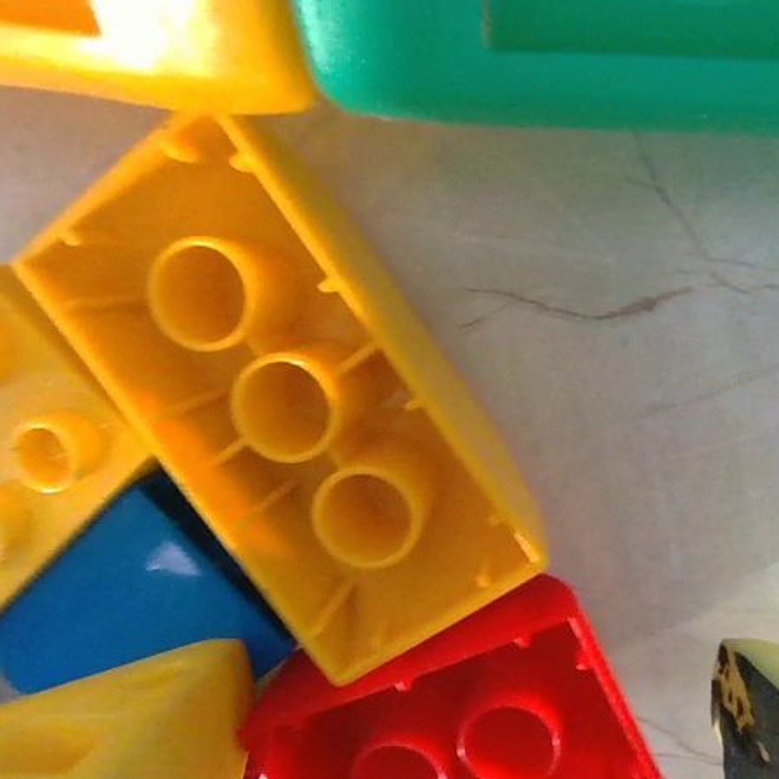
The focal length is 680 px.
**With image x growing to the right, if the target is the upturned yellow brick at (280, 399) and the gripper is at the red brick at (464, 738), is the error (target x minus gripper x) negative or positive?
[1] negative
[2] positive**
[1]

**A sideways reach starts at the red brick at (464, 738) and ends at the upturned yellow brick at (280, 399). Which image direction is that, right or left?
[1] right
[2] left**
[2]

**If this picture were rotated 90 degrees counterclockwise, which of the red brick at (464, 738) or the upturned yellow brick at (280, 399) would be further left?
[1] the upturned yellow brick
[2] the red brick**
[1]

